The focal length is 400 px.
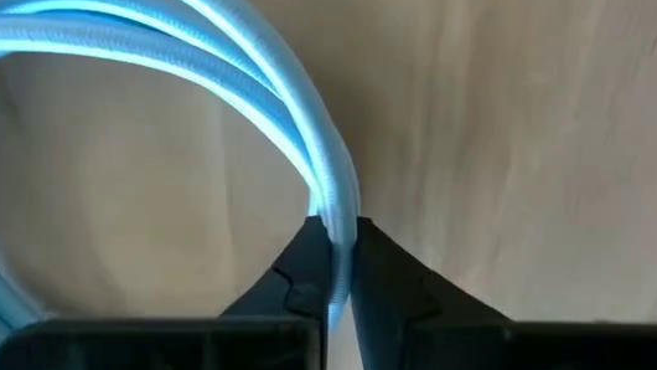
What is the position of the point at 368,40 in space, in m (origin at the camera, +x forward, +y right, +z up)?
(0.095, 0.009, 0.034)

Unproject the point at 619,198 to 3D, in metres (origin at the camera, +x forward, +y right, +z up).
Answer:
(0.116, 0.081, -0.004)

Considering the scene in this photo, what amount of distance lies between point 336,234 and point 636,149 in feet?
0.277

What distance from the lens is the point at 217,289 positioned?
125mm

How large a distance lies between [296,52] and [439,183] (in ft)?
0.170

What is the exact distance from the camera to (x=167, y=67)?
0.080 m

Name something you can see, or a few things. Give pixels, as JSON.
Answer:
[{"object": "coiled cable", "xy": [155, 58]}]

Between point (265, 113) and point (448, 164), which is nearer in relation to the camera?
point (265, 113)

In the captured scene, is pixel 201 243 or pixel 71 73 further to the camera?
pixel 201 243

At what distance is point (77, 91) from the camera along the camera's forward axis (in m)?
0.096

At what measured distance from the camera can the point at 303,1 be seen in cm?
9.0

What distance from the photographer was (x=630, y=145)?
10.9cm

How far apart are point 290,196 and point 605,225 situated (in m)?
0.091

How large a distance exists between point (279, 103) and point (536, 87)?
0.064 metres

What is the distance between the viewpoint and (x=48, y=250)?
11.7cm

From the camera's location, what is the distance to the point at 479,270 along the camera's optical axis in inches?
4.95

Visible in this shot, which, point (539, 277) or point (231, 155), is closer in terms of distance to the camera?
point (231, 155)

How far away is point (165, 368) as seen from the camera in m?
0.035
